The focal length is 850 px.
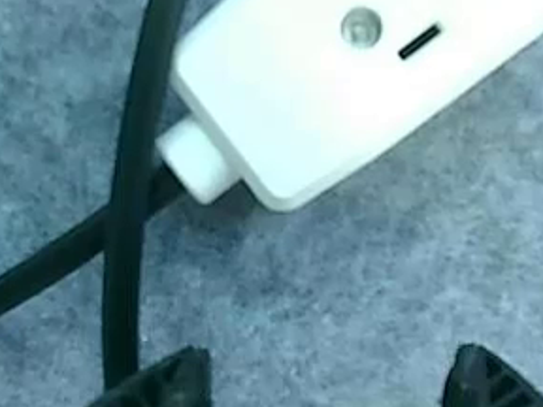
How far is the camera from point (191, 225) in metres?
0.131

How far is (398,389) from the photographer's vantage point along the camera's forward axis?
0.133 m

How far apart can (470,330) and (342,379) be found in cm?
2.1

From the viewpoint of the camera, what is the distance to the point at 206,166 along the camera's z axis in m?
0.114

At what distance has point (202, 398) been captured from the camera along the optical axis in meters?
0.116

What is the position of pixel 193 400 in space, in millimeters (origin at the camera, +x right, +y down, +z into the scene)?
(-10, 26, 113)

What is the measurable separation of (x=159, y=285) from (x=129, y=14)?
0.041 metres

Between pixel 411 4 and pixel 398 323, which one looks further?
pixel 398 323

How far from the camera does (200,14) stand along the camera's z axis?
0.424ft

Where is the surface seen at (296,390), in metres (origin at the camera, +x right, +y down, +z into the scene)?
(0.004, 0.029, 0.133)

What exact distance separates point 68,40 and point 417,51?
0.174 feet

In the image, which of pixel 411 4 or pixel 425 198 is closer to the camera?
pixel 411 4

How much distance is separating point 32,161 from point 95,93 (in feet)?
0.046

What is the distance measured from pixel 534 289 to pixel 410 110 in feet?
0.131

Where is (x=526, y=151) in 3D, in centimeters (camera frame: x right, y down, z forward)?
(3.9, -0.8, 13.0)

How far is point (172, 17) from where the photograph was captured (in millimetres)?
110

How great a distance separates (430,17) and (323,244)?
39 mm

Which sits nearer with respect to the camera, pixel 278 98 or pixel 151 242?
pixel 278 98

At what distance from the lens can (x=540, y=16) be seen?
0.110 m

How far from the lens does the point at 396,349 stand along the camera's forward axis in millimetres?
132

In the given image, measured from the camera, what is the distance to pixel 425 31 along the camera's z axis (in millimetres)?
110
